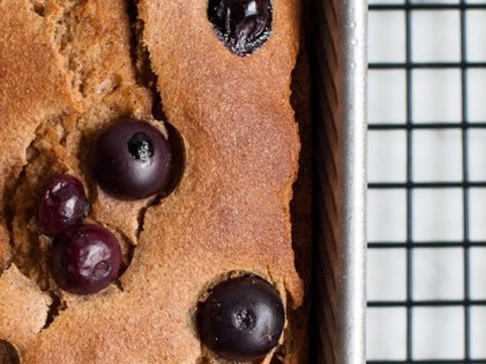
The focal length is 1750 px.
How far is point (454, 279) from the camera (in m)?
0.450
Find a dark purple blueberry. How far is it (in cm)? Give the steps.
Position in the image: (242, 318)
Edges: (215, 352), (269, 282)
Size in pixels = √((269 - 215)² + (352 - 282)²) = 88 px
Actual size ≈ 1.9 cm
Distance from the camera = focal length × actual size / size in pixels = 1750 × 1.9 / 88 = 37.8 cm
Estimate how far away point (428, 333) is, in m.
0.448
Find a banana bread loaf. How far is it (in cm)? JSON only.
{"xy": [62, 186], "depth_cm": 37.0}
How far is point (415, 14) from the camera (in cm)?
44.7
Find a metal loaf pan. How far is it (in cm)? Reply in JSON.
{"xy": [339, 178], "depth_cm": 37.6}
